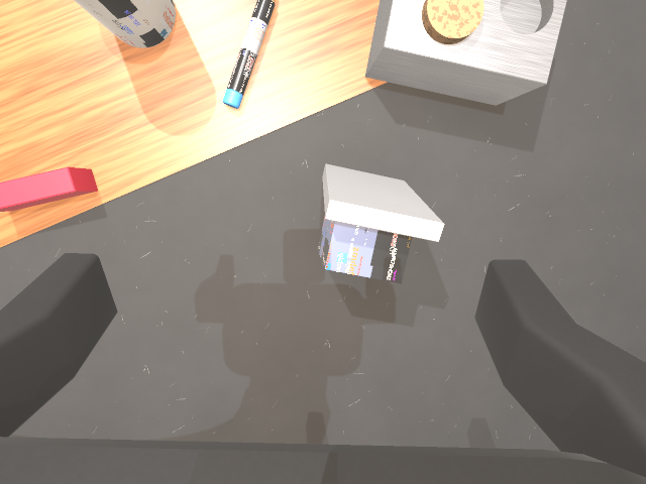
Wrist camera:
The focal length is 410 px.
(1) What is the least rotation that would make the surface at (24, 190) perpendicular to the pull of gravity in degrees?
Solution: 0
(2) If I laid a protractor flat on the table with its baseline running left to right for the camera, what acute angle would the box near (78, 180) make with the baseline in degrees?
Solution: 13
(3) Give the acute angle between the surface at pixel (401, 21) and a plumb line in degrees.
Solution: 90
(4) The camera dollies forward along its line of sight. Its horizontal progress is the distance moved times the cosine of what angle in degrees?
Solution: 82
